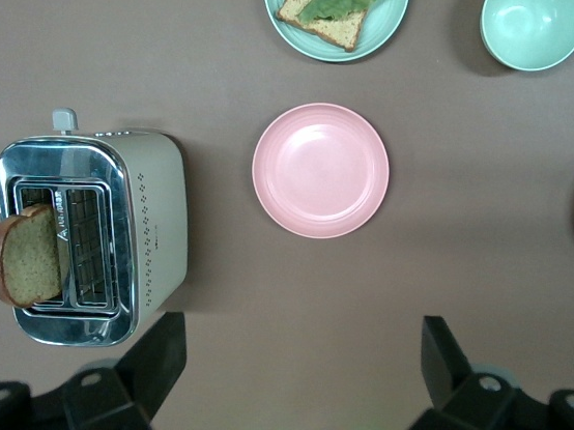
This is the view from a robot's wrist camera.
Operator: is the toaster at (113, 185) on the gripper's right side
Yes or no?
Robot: no
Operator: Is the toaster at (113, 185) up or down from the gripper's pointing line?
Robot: Shift up.
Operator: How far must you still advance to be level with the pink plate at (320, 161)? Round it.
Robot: 45 cm from the fingertips.
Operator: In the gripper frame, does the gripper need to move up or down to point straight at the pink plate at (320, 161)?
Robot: Shift up.
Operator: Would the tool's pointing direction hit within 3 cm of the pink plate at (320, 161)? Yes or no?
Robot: no
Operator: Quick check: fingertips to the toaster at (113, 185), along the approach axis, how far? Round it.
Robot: Approximately 28 cm.
